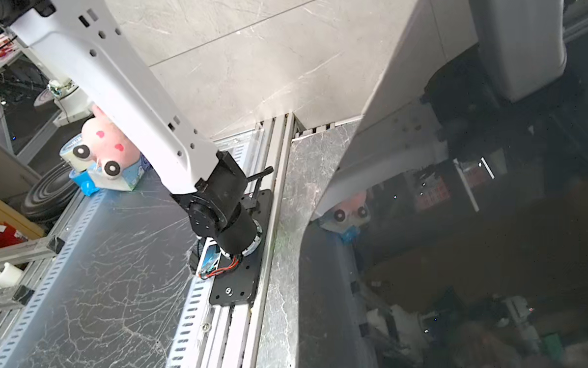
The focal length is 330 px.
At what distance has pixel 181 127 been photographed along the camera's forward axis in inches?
14.85

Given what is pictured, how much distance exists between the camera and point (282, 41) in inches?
25.46

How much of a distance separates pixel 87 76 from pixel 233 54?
1.260ft

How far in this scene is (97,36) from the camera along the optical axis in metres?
0.322

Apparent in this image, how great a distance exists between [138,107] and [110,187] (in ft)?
1.666

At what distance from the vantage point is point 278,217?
54.4 cm

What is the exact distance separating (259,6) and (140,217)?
434mm

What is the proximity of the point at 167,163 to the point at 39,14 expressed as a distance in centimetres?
14.5

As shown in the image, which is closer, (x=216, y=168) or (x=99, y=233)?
(x=216, y=168)

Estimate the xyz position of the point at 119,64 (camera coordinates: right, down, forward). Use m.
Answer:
(-0.157, -0.099, 0.333)

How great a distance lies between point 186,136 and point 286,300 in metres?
0.224

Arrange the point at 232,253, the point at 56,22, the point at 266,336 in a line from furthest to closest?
the point at 232,253 > the point at 266,336 > the point at 56,22

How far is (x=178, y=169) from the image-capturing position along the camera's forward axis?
38.1cm

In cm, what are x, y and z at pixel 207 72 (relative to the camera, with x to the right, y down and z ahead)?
(-16.7, -20.1, 70.5)

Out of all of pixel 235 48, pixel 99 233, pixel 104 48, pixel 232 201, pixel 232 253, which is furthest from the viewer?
pixel 99 233

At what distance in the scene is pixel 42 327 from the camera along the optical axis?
1.924 ft

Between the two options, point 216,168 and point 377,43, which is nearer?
point 216,168

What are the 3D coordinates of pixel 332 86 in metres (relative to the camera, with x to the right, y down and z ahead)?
(0.081, -0.180, 0.690)

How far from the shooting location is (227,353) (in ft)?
1.340

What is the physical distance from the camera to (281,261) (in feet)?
1.557

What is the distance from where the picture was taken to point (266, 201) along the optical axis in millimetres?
562

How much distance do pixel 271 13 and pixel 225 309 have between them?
0.470 m

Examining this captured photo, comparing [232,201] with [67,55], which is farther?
[232,201]
